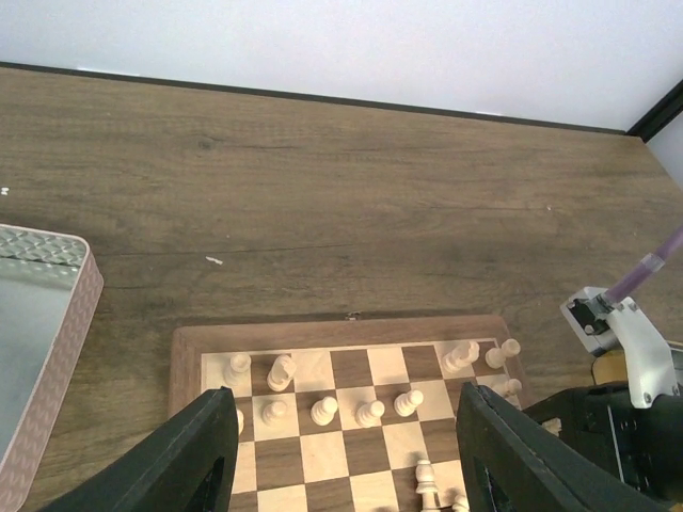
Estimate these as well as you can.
Does the spot at pixel x=77, y=159 sit beyond the 0.3m mark from the camera? (yes/no)
Yes

Does the spot at pixel x=492, y=228 sit beyond the 0.63m mark from the camera? (yes/no)
No

Does the spot at pixel x=586, y=246 sit beyond the 1m mark from the camera? (yes/no)
No

